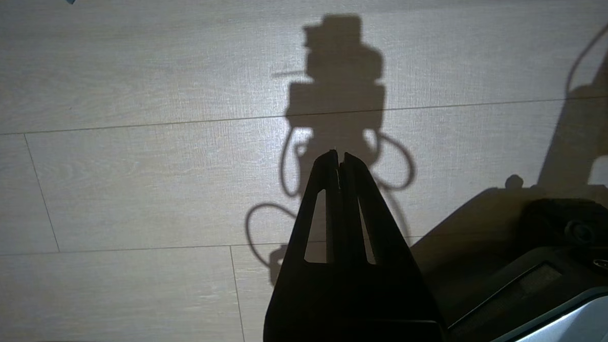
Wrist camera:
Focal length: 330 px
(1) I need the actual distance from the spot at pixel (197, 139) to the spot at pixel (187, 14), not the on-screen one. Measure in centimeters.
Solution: approximately 16.8cm
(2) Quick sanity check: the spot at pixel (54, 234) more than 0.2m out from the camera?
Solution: yes
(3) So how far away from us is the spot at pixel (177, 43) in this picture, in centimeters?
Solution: approximately 45.9cm
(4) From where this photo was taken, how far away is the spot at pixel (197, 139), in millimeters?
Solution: approximately 492mm
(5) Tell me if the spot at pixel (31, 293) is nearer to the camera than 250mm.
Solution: no
